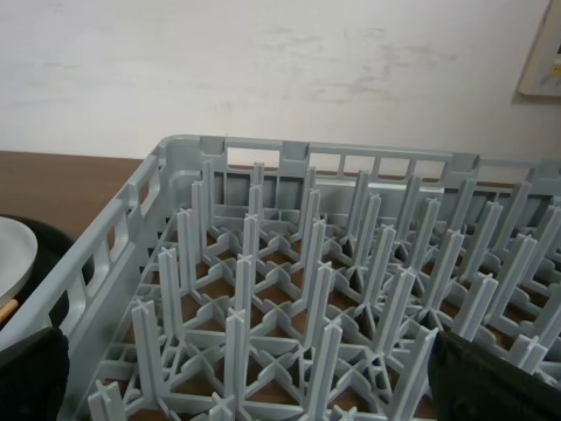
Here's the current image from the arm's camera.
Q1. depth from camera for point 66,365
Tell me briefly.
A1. The image puts point 66,365 at a depth of 90 mm.

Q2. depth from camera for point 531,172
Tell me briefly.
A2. The image puts point 531,172 at a depth of 441 mm.

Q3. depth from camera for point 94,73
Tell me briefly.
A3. The image puts point 94,73 at a depth of 554 mm.

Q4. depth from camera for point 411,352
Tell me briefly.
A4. The image puts point 411,352 at a depth of 227 mm.

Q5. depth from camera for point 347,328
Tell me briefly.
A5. The image puts point 347,328 at a depth of 311 mm.

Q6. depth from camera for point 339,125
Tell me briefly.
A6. The image puts point 339,125 at a depth of 600 mm.

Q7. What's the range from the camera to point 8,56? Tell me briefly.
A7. Point 8,56 is at a depth of 539 mm.

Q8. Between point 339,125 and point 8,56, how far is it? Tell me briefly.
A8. Point 8,56 and point 339,125 are 519 mm apart.

